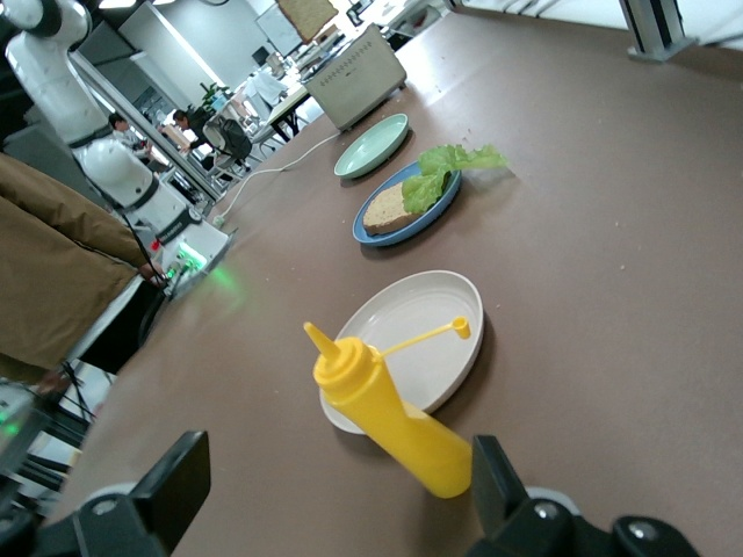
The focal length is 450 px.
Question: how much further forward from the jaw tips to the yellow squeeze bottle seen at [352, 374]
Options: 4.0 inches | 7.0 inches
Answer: 4.0 inches

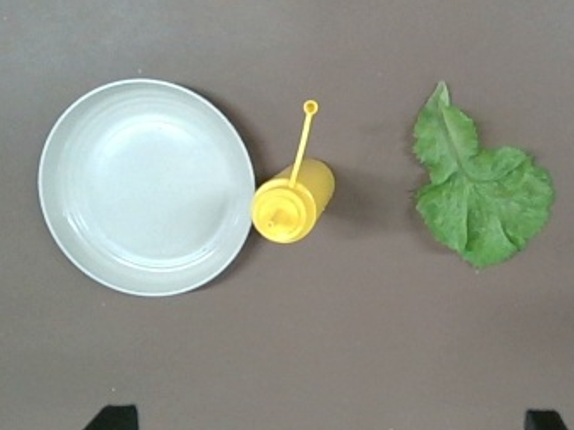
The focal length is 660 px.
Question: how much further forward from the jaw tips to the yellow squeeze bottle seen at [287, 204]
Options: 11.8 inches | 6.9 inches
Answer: 11.8 inches

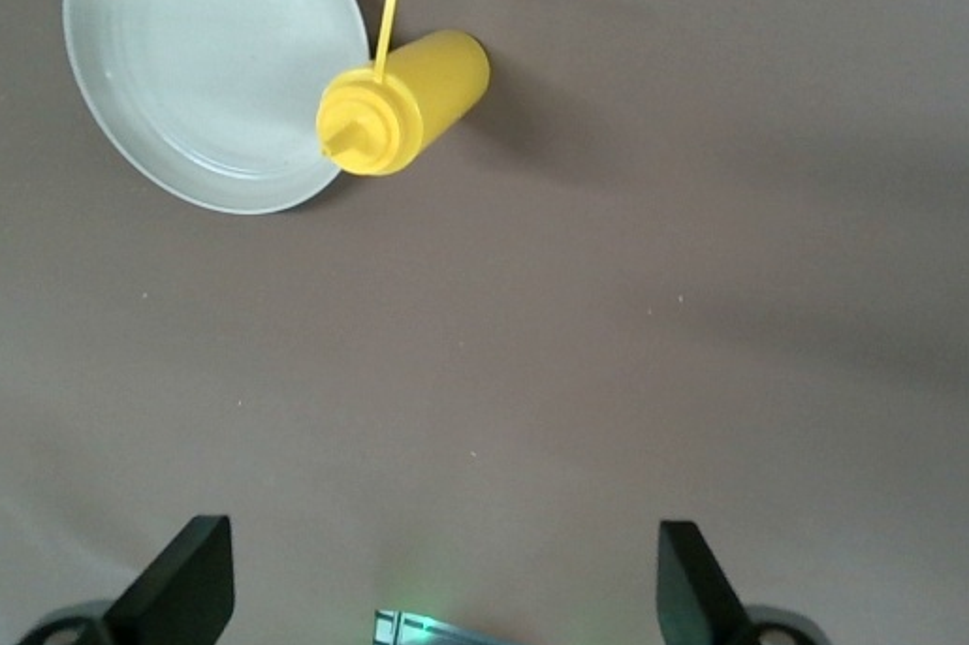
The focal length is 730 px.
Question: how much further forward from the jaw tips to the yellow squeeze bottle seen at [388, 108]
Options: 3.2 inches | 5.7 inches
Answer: 5.7 inches

